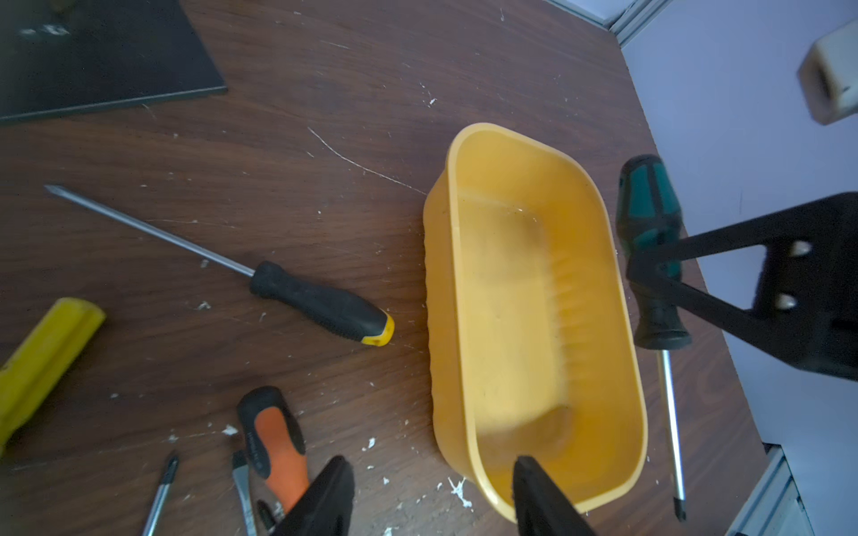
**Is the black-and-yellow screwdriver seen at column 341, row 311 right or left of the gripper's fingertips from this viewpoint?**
Left.

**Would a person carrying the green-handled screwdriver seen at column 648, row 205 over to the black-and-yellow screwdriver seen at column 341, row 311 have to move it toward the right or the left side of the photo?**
Left.

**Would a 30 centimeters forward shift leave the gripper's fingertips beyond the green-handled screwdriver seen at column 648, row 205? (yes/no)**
Yes.

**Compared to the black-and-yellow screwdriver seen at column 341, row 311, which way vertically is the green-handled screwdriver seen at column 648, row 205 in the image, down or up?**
Up.

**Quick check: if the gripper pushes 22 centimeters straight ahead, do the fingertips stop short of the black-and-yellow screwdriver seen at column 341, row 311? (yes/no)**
No.

